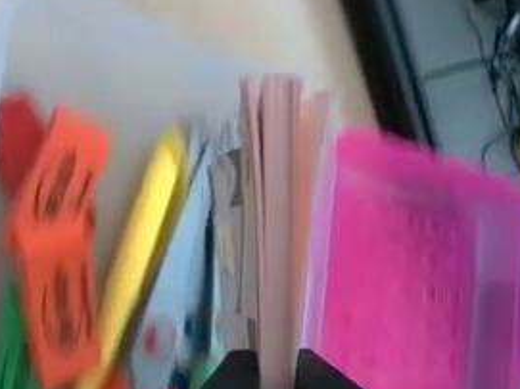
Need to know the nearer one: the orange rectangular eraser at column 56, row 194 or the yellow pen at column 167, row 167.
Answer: orange rectangular eraser
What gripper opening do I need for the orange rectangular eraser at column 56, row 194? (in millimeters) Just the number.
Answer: 19
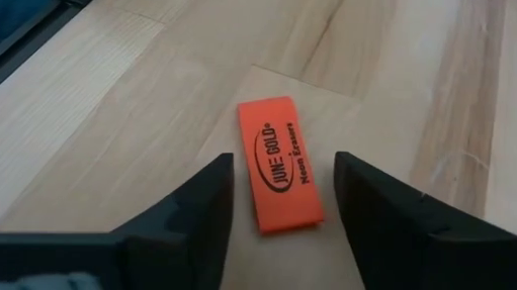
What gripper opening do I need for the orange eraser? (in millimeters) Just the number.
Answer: 20
